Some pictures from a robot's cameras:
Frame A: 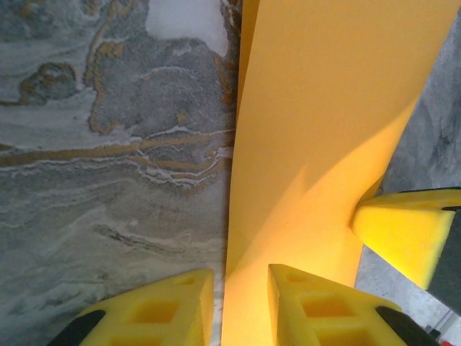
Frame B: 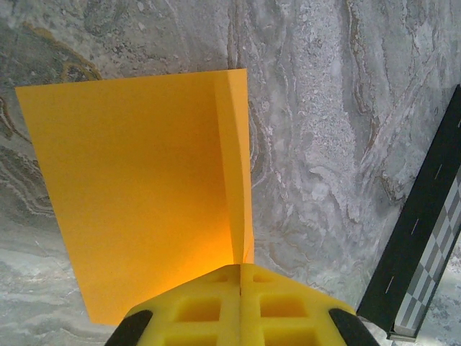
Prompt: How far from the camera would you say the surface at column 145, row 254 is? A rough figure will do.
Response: ~126 millimetres

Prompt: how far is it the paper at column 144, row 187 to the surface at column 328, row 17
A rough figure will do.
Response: ~157 millimetres

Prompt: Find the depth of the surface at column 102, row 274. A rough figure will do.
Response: ~120 millimetres

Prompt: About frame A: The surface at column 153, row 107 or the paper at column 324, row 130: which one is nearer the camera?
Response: the surface at column 153, row 107

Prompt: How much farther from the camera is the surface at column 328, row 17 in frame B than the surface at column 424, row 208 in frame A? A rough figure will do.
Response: 60 millimetres

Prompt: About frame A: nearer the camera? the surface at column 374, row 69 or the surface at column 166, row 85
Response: the surface at column 166, row 85

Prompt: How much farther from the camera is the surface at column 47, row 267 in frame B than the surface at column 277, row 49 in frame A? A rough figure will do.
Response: 28 millimetres

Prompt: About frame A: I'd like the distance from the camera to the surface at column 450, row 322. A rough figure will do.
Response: ~491 millimetres

